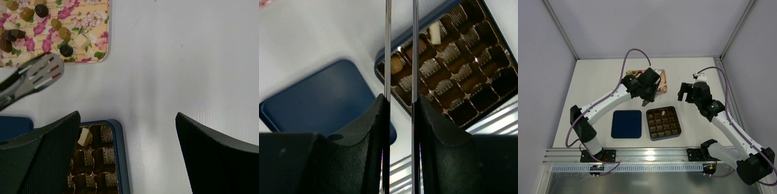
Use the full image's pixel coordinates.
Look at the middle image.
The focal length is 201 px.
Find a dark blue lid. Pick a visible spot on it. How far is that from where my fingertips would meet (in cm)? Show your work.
Where the fingertips would meet: pixel (401, 99), depth ≈ 14.9 cm
Dark blue lid: pixel (313, 99), depth ≈ 34.2 cm
Ahead = object depth - fingertip depth = 34.2 - 14.9 = 19.3 cm
Right of the fingertips ≈ -15.5 cm
Down from the fingertips ≈ 2.4 cm
Straight-line distance = √(ahead² + right² + down²) = √(19.3² + (-15.5)² + 2.4²) = 24.9 cm
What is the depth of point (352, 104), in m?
0.354
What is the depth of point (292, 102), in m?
0.339
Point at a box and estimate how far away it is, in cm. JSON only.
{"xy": [456, 64], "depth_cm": 32.1}
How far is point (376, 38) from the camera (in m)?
0.325
